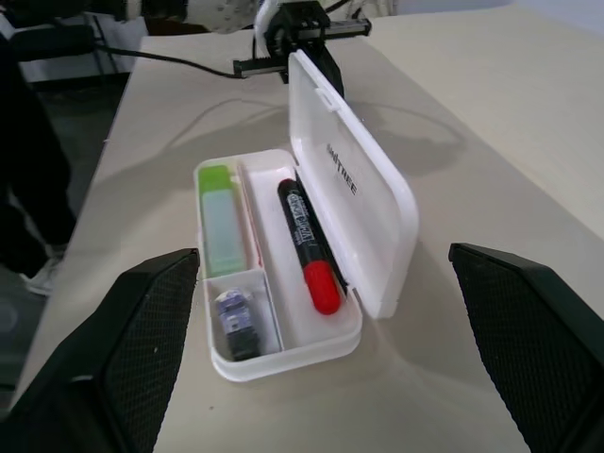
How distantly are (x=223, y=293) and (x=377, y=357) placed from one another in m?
0.10

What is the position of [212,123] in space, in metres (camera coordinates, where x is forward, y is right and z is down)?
(0.414, -0.094, -0.114)

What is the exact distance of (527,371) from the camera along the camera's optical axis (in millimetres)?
69

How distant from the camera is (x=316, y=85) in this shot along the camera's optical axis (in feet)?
0.82

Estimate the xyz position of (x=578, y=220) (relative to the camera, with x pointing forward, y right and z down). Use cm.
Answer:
(29.9, 22.9, -0.4)

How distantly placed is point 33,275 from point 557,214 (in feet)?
3.91

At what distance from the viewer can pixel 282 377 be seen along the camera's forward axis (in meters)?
0.21

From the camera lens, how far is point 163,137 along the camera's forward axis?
39.9 cm

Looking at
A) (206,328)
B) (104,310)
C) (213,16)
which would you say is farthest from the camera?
(213,16)

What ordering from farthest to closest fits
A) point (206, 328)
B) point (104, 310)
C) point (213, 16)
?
point (213, 16)
point (206, 328)
point (104, 310)

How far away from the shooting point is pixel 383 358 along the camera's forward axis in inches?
8.28

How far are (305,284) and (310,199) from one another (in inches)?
2.74

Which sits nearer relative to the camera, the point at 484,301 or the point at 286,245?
the point at 484,301

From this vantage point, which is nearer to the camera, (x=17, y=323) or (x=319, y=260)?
(x=319, y=260)

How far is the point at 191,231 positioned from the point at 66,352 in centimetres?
23.3

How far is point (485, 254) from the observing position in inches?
3.43

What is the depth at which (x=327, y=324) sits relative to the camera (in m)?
0.23

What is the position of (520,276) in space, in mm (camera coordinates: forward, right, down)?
(73, 44, 10)

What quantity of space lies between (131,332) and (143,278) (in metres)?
0.01

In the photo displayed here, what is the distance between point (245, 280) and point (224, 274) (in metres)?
0.01

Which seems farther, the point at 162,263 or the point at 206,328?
the point at 206,328

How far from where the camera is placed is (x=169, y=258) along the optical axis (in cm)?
9.0

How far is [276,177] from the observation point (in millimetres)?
331
